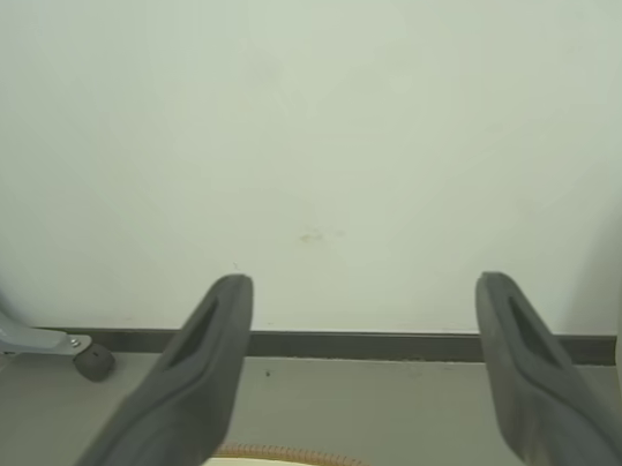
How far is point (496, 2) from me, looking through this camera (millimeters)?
518
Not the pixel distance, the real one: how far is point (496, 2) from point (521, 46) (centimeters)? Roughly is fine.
5
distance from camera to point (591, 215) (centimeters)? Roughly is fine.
59
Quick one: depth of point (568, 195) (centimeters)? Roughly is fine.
59
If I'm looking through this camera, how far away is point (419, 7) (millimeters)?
546
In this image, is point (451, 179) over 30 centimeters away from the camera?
yes
